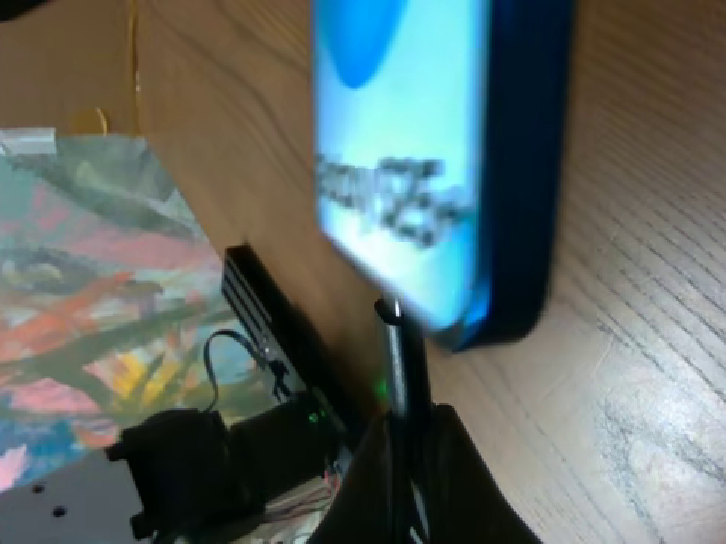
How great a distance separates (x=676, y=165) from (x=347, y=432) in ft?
0.936

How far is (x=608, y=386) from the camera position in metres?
0.210

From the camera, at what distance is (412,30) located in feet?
0.158

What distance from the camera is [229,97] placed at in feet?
1.503

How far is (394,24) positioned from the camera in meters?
0.053

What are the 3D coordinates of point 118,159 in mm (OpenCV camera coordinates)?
(-368, -171, 769)

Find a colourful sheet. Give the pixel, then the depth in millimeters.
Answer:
(24, 259), 803 millimeters

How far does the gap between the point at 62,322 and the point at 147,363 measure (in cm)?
21.6

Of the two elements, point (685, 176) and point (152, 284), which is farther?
point (152, 284)

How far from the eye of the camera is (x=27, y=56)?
612 mm

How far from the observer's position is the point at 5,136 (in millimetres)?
665

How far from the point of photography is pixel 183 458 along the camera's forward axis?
1.049ft

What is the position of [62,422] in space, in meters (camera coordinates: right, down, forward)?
(-0.617, 0.311, 1.057)

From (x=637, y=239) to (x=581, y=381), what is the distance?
0.073m

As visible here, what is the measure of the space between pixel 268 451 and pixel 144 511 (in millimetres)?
86

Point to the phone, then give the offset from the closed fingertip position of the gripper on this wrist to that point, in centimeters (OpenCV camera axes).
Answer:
[419, 151], offset (-0.1, -4.6, -4.7)

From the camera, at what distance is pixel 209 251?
976 millimetres

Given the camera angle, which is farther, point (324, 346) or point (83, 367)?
point (83, 367)

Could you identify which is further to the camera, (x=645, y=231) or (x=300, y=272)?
(x=300, y=272)
